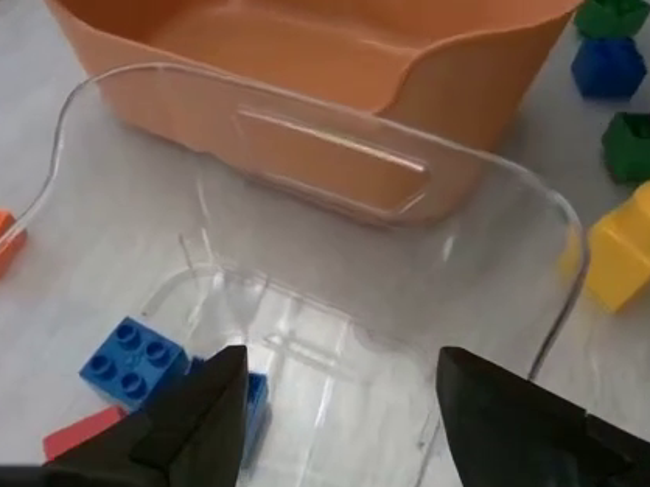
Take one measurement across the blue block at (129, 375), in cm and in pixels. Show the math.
Physical size: about 3.0 cm
Opposite edges: (114, 397), (158, 335)
Size in pixels = sqrt((158 - 114)^2 + (397 - 335)^2) = 76 px
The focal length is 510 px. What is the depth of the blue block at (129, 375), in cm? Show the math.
Distance = focal length * physical size / size in pixels = 510 * 3.0 / 76 = 20.1 cm
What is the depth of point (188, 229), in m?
0.275
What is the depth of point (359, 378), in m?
0.226
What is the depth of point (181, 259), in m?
0.265
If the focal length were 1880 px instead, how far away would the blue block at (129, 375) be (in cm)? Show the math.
Distance = focal length * physical size / size in pixels = 1880 * 3.0 / 76 = 74.2 cm
